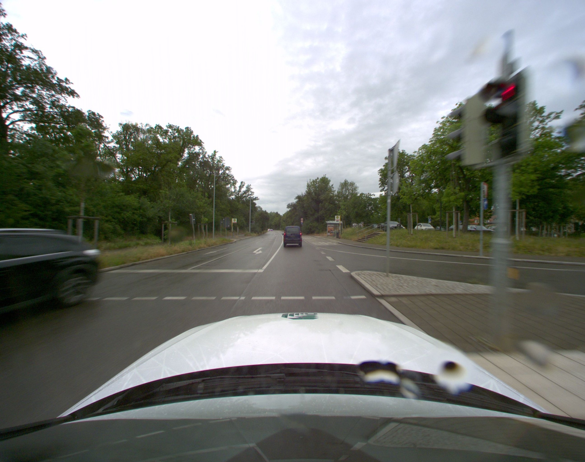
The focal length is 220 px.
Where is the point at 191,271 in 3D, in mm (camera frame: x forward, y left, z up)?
(8139, 3905, -1523)

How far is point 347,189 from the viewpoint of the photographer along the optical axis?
5814 cm

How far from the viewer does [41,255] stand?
13.9ft

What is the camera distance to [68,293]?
4.43 meters

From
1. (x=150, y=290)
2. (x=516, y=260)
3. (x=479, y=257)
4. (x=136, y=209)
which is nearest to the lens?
(x=150, y=290)

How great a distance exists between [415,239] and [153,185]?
103ft

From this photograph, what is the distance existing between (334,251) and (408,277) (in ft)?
26.8

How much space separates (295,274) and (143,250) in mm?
8610

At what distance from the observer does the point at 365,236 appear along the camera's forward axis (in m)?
25.0

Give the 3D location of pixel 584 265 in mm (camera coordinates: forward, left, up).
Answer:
(8322, -10965, -1355)

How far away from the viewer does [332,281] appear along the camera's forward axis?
6.27 metres

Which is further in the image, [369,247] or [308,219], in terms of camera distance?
[308,219]

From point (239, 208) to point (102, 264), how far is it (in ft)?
227

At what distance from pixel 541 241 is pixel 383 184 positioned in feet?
62.2

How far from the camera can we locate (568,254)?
10.5 metres

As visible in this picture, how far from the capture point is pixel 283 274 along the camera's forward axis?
7378 mm

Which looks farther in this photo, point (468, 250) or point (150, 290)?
point (468, 250)

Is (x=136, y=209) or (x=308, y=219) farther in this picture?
(x=308, y=219)

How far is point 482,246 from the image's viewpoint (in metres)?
11.1

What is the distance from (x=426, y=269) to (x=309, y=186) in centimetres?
5726

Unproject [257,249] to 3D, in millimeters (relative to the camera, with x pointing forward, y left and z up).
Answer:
(16284, 2884, -1486)

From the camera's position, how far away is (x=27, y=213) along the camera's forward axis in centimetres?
1146

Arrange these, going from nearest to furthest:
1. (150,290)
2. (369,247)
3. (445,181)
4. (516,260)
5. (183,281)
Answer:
(150,290)
(183,281)
(516,260)
(369,247)
(445,181)
